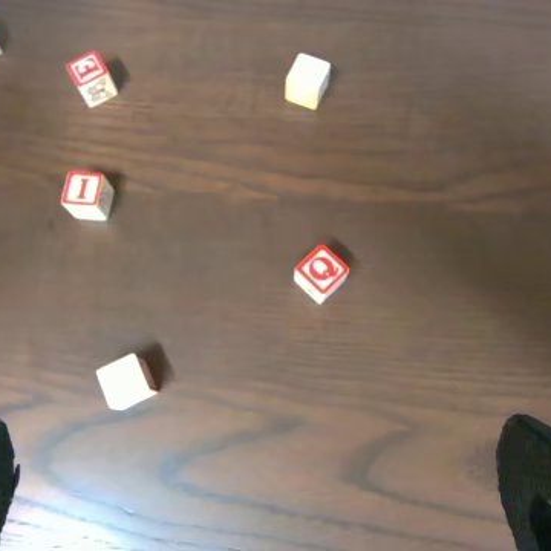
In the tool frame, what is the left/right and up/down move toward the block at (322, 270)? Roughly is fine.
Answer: 0.05 meters right, 0.08 meters down
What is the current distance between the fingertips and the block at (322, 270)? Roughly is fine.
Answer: 0.29 meters
